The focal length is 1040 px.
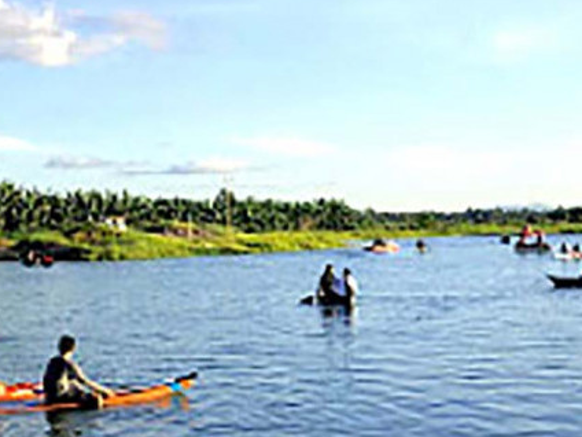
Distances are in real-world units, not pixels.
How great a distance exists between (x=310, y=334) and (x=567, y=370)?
43.1 ft

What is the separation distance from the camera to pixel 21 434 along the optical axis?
19956mm

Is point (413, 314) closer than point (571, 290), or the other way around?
point (413, 314)

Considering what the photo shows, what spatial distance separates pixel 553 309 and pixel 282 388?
75.0 feet

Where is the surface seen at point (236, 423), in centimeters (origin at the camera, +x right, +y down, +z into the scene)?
(-107, 407, 2061)

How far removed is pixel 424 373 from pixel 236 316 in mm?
21431

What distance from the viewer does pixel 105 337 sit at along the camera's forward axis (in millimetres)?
39697

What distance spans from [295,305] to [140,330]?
39.5 feet

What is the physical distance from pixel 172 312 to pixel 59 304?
411 inches

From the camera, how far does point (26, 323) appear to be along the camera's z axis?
46693 mm

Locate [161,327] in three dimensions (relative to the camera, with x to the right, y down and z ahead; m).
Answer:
(-5.37, 4.53, 43.23)

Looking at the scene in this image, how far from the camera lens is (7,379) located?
28.4 meters

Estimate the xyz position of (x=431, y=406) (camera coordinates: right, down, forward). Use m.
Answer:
(2.97, 3.96, 21.77)

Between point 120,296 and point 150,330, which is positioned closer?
point 150,330

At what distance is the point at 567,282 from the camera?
183 ft

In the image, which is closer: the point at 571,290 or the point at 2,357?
the point at 2,357

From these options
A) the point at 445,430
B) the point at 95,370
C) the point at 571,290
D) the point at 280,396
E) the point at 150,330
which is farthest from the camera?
the point at 571,290

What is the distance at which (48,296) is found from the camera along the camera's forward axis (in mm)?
65996

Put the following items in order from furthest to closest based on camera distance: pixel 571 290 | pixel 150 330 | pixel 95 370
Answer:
pixel 571 290
pixel 150 330
pixel 95 370

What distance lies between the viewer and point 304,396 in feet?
78.3

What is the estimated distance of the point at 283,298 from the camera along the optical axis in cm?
5818

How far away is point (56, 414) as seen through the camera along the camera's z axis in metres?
21.7

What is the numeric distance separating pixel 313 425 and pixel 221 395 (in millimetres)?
4731
